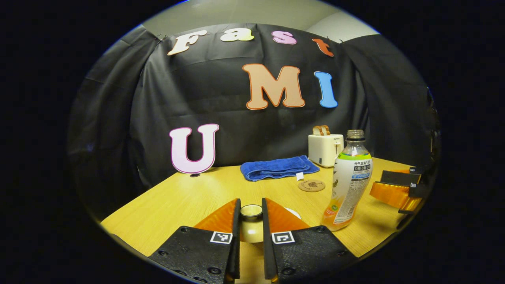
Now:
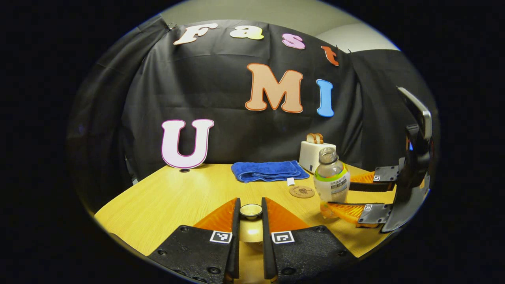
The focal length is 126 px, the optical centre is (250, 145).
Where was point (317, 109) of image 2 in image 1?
[319, 101]
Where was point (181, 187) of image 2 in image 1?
[190, 190]
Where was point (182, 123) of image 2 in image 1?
[188, 130]
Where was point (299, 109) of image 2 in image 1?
[301, 103]
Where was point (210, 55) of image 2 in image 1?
[206, 62]
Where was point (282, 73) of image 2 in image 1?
[278, 70]
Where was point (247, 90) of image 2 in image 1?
[246, 90]
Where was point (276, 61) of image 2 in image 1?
[271, 59]
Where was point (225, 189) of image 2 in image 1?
[234, 190]
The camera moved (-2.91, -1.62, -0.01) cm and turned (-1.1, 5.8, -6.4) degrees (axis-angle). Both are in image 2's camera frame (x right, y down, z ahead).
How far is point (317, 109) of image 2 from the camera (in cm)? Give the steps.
In image 1: (319, 101)
Lens distortion: too large to triangulate
Depth by eye ≈ 70.2 cm
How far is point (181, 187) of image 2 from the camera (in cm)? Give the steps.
In image 1: (190, 190)
Lens distortion: too large to triangulate
Depth by eye ≈ 37.0 cm
